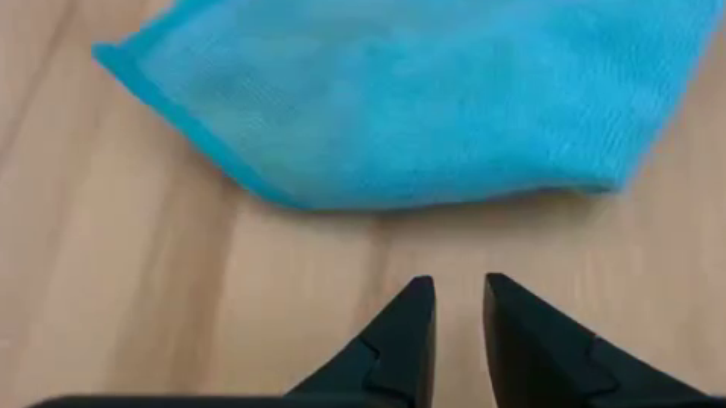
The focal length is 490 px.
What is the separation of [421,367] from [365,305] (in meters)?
0.063

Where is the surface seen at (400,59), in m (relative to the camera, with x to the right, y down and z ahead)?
(0.011, -0.041, 0.139)

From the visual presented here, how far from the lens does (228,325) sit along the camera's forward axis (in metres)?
0.130

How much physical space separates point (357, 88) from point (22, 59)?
0.372ft

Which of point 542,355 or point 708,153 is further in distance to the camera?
point 708,153

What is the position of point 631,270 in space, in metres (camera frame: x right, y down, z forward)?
(0.073, 0.018, 0.128)

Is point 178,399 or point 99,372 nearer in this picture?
point 178,399

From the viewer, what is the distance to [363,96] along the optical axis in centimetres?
13.5

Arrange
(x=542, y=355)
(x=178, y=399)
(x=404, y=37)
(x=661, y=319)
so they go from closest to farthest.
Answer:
(x=178, y=399) < (x=542, y=355) < (x=661, y=319) < (x=404, y=37)

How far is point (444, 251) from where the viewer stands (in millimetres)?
134

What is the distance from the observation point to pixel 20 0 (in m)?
0.179

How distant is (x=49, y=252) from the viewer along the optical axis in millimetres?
141

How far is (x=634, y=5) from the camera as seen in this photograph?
5.35 inches

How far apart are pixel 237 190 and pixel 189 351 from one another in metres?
0.045

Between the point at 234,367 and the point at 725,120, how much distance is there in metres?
0.162

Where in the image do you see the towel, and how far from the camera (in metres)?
[438, 73], 0.135 metres

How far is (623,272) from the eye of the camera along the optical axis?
12.8 cm

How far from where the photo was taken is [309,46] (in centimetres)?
14.2
